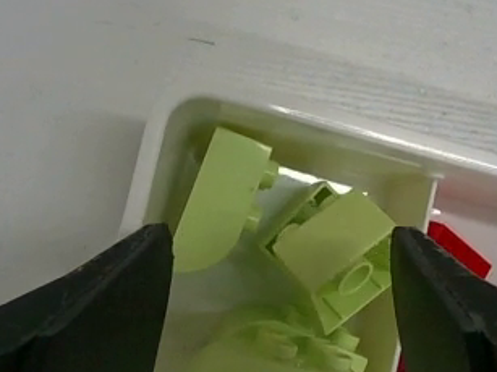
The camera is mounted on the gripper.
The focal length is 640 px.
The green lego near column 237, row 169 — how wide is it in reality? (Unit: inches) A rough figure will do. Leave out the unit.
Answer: 1
